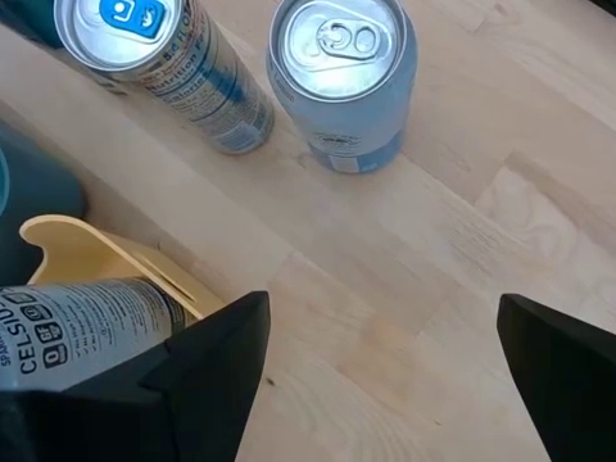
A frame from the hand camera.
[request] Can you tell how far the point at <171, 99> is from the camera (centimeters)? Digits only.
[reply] 19.3
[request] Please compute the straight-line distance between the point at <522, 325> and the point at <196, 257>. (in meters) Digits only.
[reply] 0.241
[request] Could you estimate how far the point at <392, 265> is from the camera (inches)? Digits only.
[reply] 10.7
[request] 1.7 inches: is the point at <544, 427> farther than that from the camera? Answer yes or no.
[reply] yes
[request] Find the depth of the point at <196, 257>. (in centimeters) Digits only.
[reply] 29.5
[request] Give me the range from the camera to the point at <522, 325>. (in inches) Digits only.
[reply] 3.5
